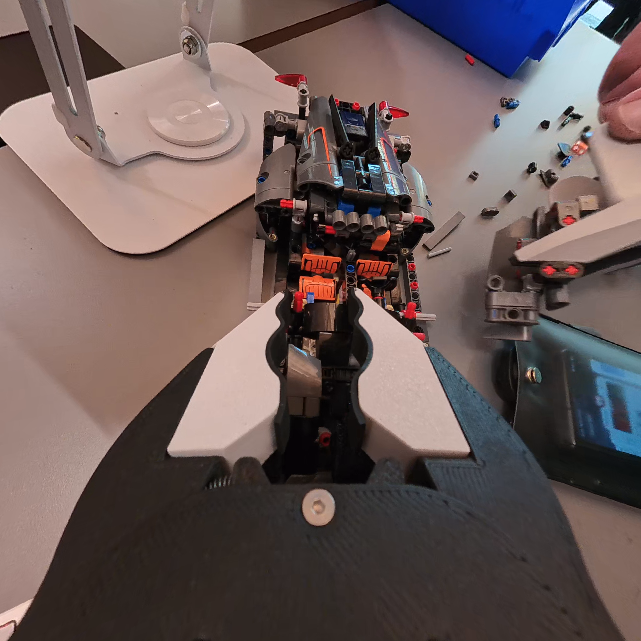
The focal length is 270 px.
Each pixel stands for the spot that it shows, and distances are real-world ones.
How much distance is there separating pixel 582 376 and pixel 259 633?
0.239 meters

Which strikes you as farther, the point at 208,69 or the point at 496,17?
the point at 496,17

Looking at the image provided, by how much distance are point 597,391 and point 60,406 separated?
0.327 metres

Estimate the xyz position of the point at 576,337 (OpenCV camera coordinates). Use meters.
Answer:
(0.190, 0.012, 0.200)

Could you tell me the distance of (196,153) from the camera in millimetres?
207

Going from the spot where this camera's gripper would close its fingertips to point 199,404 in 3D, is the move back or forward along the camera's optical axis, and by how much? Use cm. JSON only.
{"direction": "back", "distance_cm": 7.8}

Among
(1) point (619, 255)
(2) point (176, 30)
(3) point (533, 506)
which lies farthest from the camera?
(2) point (176, 30)

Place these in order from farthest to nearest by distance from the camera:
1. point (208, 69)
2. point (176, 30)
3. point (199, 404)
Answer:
point (176, 30), point (208, 69), point (199, 404)

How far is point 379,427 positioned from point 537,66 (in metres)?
0.577

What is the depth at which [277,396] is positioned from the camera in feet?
0.247

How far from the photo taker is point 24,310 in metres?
0.155

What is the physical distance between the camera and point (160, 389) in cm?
15.3

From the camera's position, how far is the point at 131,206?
0.187m

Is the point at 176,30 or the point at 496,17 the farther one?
the point at 496,17

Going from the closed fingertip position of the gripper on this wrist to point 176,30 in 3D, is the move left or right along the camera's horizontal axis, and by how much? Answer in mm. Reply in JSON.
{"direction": "left", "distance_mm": 145}

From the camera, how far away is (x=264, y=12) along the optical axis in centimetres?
31.0

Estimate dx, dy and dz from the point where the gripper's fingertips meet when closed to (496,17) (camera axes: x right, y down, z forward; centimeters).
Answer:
(20.8, -34.2, 16.6)

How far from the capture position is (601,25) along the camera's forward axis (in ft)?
3.514

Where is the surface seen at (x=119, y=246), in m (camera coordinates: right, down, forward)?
(-0.131, -0.048, 0.175)

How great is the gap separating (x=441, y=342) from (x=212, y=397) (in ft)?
0.553

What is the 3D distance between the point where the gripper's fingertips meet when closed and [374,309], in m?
0.045

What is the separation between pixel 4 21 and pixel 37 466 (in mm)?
373

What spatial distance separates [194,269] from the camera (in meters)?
0.182

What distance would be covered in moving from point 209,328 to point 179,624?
0.147 m

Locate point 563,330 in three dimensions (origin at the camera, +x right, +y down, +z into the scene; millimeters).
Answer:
(181, 7, 201)

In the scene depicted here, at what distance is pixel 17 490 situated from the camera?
126 millimetres

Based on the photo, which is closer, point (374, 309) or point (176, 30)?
point (374, 309)
